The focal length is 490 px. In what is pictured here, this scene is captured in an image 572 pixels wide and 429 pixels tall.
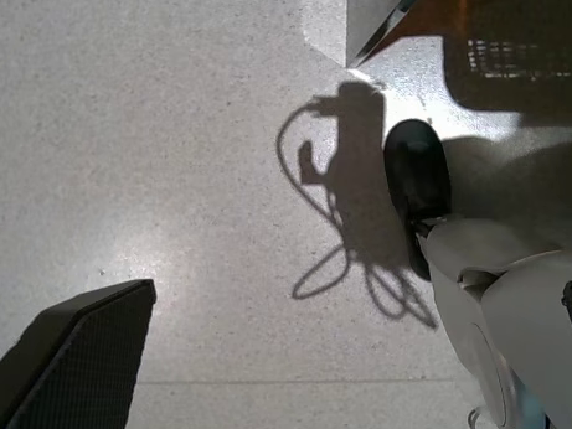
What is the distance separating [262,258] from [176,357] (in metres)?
0.19

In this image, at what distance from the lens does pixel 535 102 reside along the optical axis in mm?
534

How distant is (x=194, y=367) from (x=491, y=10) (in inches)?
21.93

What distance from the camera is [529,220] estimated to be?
557 millimetres

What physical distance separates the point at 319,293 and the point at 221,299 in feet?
0.41

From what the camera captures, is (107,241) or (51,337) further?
(107,241)

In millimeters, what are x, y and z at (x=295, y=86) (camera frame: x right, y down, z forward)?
(12, -147, 572)

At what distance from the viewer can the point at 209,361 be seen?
0.64 m

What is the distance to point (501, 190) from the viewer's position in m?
0.56

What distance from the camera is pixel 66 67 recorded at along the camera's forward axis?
2.048 ft

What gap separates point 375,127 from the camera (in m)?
0.56

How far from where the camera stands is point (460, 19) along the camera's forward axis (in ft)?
1.75

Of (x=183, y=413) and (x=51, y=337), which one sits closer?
(x=51, y=337)

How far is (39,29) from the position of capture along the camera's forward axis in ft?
2.05

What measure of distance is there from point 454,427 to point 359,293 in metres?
0.20

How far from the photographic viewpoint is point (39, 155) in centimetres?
64.9

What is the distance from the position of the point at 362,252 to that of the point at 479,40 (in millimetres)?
268

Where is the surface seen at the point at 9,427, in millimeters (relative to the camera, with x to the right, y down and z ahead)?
(-35, 27, 61)

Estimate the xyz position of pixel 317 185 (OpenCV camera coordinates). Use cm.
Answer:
(3.7, -3.4, 58.0)

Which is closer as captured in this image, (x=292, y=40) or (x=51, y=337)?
(x=51, y=337)

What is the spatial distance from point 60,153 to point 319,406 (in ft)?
1.53
